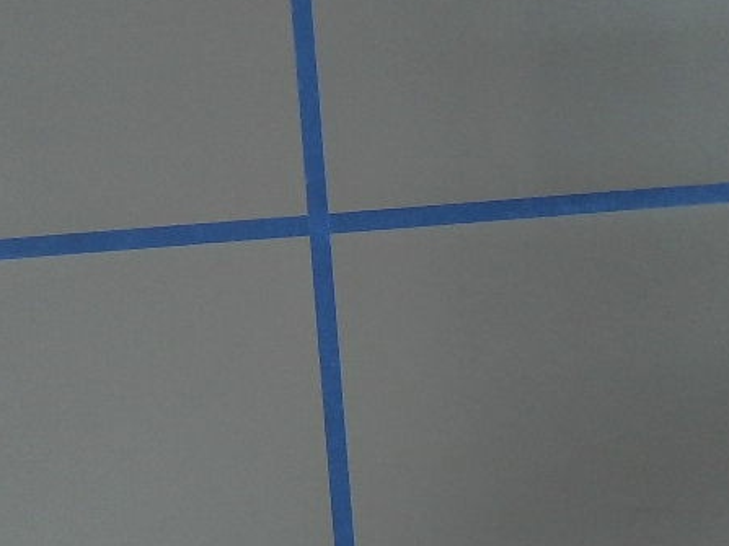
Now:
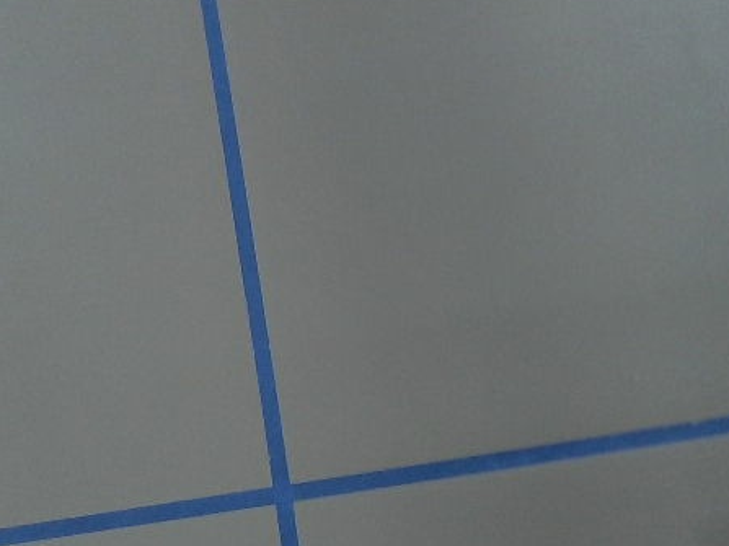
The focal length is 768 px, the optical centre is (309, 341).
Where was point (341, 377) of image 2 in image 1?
[400, 91]
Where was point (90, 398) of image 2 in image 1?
[94, 92]
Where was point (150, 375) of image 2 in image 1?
[170, 70]
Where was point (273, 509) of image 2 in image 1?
[306, 239]
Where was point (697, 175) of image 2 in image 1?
out of view
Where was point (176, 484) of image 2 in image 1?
[195, 203]
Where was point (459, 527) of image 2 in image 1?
[519, 275]
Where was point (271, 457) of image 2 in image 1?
[309, 179]
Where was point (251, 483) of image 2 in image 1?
[284, 210]
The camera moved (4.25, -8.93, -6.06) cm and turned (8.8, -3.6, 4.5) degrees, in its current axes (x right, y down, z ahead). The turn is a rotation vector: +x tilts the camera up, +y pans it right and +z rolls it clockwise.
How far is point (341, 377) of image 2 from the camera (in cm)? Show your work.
In image 1: (400, 91)
Lens distortion: small
With the camera's turn undone = (400, 91) rotated by (-8.8, 3.6, -4.5) degrees = (430, 207)
Parallax in y = 207 - 377 = -170 px
Pixels from centre = 207 - 341 = -134 px
Depth = (focal length × move down - pixels from centre × move ahead) / parallax = (768 × (-8.93) - (-134) × (-6.06)) / (-170) = (-6858.24 - 812.04) / (-170) = -7670.28 / (-170) = 45.1 cm
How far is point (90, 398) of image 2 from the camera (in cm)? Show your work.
In image 1: (94, 92)
Lens distortion: small
With the camera's turn undone = (94, 92) rotated by (-8.8, 3.6, -4.5) degrees = (138, 235)
Parallax in y = 235 - 398 = -163 px
Pixels from centre = 235 - 341 = -106 px
Depth = (focal length × move down - pixels from centre × move ahead) / parallax = (768 × (-8.93) - (-106) × (-6.06)) / (-163) = (-6858.24 - 642.36) / (-163) = -7500.6 / (-163) = 46.0 cm
